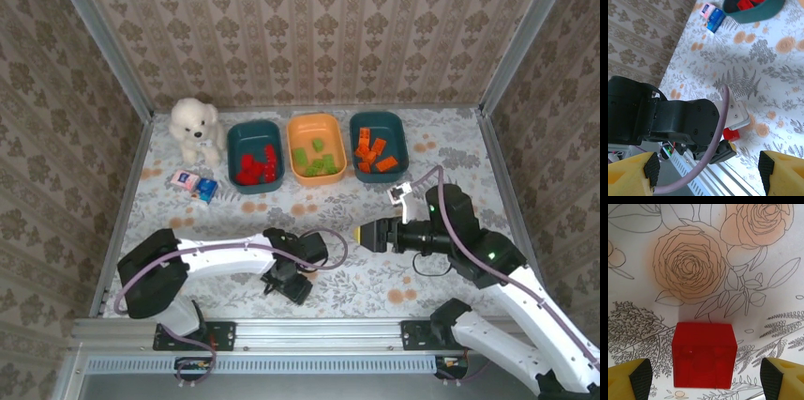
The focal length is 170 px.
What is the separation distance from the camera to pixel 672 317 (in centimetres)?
10.0

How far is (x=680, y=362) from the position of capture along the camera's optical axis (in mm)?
85

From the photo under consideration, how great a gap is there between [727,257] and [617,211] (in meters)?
0.06

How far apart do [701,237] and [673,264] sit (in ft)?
0.06

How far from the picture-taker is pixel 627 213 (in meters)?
0.08

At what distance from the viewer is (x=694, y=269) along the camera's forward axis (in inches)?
3.48

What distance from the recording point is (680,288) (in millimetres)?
93

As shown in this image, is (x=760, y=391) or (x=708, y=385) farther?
(x=760, y=391)

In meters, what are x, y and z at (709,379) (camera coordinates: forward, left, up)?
(0.089, -0.002, -0.041)

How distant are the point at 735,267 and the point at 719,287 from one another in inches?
0.51

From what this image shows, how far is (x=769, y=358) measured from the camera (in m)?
0.09

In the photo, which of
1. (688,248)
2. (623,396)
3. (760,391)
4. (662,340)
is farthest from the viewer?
(760,391)

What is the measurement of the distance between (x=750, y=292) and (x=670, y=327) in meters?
0.05

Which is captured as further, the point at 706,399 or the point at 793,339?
the point at 706,399

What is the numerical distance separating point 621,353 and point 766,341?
3.78 inches

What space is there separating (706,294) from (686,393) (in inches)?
3.36

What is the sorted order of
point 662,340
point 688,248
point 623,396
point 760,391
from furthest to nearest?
point 760,391
point 662,340
point 688,248
point 623,396

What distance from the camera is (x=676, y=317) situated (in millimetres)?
101

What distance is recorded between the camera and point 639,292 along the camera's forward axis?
0.09 m

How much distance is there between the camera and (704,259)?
86 mm

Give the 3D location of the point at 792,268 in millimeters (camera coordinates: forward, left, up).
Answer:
(89, -45, 17)

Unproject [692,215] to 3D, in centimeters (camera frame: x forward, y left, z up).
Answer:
(7.7, 0.6, 3.9)
